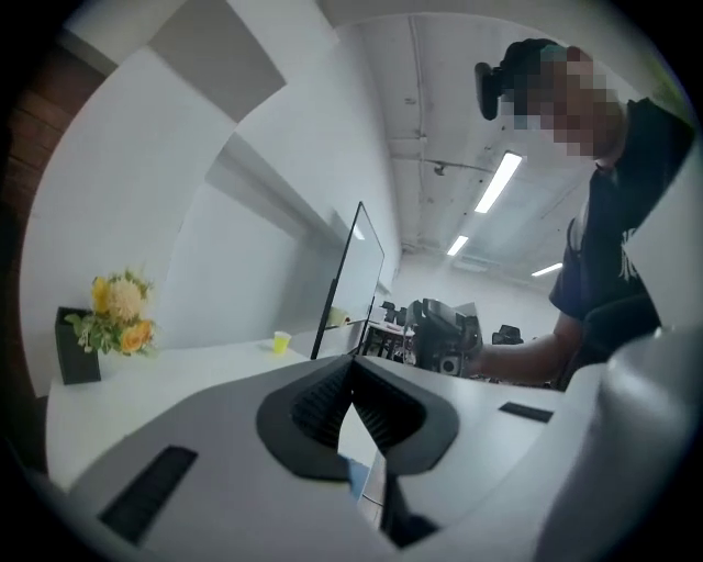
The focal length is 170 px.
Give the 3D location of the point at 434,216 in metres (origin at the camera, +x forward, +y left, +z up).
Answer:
(3.515, -1.917, 1.411)

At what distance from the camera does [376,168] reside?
67.14 inches

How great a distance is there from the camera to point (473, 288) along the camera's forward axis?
4562 mm

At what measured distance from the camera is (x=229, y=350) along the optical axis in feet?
1.610

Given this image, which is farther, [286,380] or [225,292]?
[225,292]

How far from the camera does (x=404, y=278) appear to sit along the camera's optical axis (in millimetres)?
5261

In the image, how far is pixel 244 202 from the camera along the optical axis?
64.2cm

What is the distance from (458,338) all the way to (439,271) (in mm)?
5495

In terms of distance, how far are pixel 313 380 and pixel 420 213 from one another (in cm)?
400.1

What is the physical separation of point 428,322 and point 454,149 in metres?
2.442

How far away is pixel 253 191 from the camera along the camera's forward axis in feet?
2.179

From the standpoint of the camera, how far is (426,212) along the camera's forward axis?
3.469 metres

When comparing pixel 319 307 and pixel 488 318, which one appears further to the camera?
pixel 488 318

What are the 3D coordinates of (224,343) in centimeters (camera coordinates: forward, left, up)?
(68.4, 64.2, -33.3)

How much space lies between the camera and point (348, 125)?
0.977 meters

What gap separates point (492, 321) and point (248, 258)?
237.15 inches

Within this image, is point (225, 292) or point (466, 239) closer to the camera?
point (225, 292)
